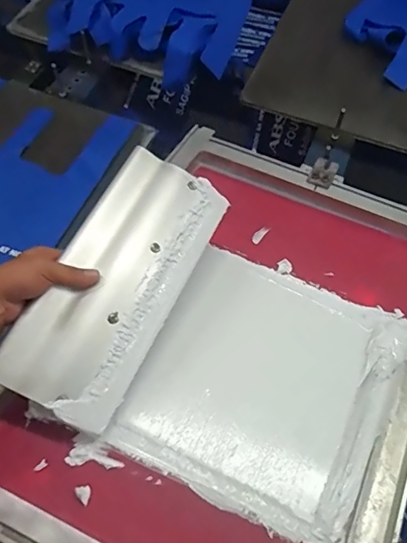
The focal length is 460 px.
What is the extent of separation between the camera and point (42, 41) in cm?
101.2

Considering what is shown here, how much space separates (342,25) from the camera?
1.011 meters

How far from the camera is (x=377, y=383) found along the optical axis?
562mm

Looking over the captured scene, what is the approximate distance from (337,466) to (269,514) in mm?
95

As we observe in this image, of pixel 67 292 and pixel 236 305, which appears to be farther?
pixel 236 305

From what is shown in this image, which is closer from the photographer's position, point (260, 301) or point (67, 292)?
point (67, 292)

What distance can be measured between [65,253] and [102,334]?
106 millimetres

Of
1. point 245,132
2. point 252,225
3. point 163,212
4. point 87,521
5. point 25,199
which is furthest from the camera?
point 245,132

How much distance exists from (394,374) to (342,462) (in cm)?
13.9

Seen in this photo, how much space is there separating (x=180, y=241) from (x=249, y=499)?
12.24 inches

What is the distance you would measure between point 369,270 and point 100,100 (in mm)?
650

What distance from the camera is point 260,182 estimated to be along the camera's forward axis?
2.559ft

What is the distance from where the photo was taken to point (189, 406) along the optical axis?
1.756ft

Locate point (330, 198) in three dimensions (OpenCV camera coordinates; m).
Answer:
(0.206, -0.117, 0.745)

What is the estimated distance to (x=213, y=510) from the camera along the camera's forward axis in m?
0.471

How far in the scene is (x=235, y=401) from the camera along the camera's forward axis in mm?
540

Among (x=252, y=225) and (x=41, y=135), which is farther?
(x=41, y=135)

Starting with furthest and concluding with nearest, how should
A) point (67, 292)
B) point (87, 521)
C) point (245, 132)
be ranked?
point (245, 132)
point (67, 292)
point (87, 521)

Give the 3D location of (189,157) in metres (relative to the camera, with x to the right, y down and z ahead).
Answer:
(-0.021, -0.187, 0.786)

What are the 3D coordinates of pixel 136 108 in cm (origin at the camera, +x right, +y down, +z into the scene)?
(-14.7, -36.2, 108.3)

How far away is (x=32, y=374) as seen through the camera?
0.488 m

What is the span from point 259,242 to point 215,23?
1.659ft

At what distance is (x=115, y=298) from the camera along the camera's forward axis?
0.538 meters
